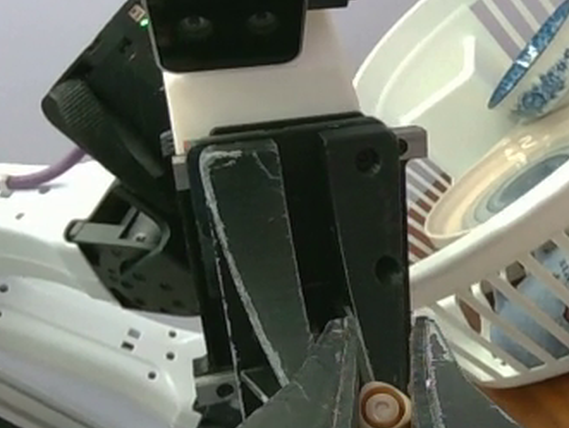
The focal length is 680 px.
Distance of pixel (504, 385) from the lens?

about 458 mm

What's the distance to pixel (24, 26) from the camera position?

about 692 mm

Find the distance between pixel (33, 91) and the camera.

about 711 mm

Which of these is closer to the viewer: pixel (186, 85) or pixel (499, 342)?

pixel (186, 85)

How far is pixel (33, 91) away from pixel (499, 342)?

about 519 mm

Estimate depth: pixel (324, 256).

about 205 mm

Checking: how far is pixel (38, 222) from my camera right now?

about 366 mm

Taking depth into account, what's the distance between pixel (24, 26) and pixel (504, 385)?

about 548 mm

